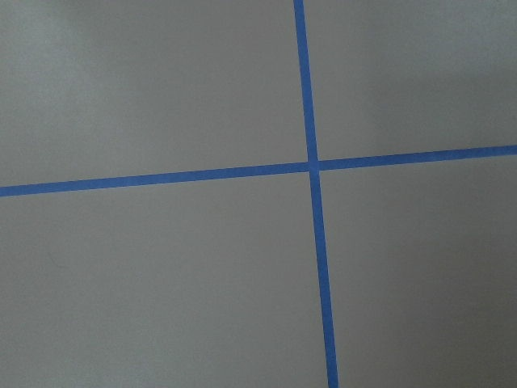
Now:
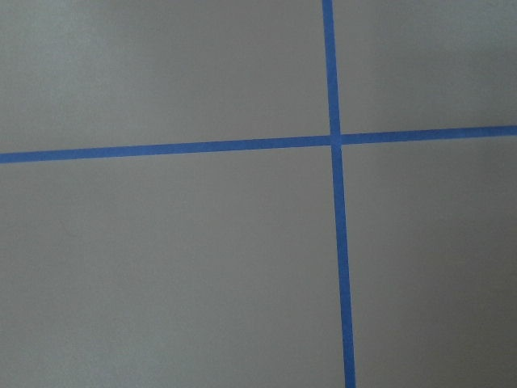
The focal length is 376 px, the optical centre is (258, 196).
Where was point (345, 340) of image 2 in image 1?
[329, 361]
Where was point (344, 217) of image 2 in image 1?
[324, 240]
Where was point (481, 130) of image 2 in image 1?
[452, 153]
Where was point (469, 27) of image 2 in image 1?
[437, 55]
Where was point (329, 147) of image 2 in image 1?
[307, 173]
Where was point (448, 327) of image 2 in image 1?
[429, 345]
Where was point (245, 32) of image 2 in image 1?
[224, 66]
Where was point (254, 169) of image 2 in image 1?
[235, 196]
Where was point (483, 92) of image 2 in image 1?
[453, 116]
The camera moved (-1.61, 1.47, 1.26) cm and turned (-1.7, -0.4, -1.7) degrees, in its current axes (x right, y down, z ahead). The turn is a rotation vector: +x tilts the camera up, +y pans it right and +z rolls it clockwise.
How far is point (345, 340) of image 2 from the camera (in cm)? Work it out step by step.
In image 1: (329, 361)
Lens distortion: small
With the camera's turn undone = (329, 361) rotated by (1.7, 0.4, 1.7) degrees = (326, 350)
Parallax in x = 326 - 345 = -19 px
Pixels from centre = 326 - 258 = 68 px
Depth = (focal length * move right - pixels from centre * move ahead) / parallax = (376 * (-1.61) - 68 * 1.26) / (-19) = (-605.36 - 85.68) / (-19) = -691.04 / (-19) = 36.4 cm
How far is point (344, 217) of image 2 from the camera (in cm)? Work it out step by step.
In image 1: (324, 240)
Lens distortion: small
With the camera's turn undone = (324, 240) rotated by (1.7, 0.4, 1.7) degrees = (325, 231)
Parallax in x = 325 - 344 = -19 px
Pixels from centre = 325 - 258 = 67 px
Depth = (focal length * move right - pixels from centre * move ahead) / parallax = (376 * (-1.61) - 67 * 1.26) / (-19) = (-605.36 - 84.42) / (-19) = -689.78 / (-19) = 36.3 cm
